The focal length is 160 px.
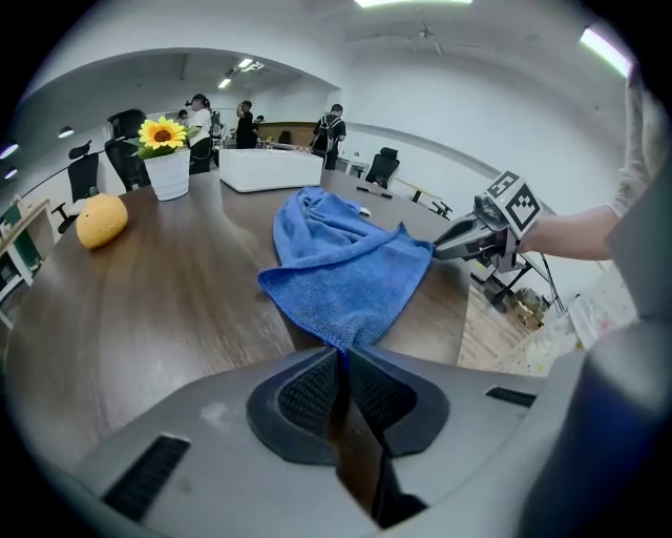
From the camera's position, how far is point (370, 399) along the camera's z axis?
81 millimetres

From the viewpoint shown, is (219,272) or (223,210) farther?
(223,210)

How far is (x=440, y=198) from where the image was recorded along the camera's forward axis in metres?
2.104

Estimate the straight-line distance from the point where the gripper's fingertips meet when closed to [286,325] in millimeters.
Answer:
55

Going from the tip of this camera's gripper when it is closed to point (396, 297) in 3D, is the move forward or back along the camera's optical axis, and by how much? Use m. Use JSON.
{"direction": "forward", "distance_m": 0.051}

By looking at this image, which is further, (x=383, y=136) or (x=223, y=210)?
(x=383, y=136)

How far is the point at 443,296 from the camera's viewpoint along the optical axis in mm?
196

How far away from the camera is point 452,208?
205.4 centimetres

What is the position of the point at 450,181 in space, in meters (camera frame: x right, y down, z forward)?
(1.686, -1.319, 1.921)

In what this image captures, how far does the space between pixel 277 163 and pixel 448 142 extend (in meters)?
2.725

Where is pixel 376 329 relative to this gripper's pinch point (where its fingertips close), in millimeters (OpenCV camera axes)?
(26, 1, 25)

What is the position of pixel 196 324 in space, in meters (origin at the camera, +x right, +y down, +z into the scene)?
(-0.114, 0.045, 0.099)

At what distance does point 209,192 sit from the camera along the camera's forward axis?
291mm

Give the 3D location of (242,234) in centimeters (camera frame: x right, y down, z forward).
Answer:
(-13.5, -4.7, 19.9)

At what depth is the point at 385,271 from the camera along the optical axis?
0.185 meters

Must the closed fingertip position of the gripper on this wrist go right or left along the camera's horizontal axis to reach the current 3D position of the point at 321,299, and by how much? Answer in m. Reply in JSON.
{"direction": "left", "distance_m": 0.023}

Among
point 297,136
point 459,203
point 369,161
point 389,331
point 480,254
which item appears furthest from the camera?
point 297,136

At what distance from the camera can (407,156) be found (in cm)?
218.3

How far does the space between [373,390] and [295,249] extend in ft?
0.491

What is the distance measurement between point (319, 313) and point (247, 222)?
195 mm

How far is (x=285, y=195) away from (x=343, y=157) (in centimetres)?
287.5

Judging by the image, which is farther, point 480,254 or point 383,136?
point 383,136

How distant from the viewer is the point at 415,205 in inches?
24.43

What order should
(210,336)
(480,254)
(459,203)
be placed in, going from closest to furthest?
(210,336)
(480,254)
(459,203)

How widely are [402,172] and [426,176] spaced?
41.5 centimetres

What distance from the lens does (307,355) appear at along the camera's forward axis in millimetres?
92

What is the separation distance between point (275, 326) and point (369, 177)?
10.009 feet
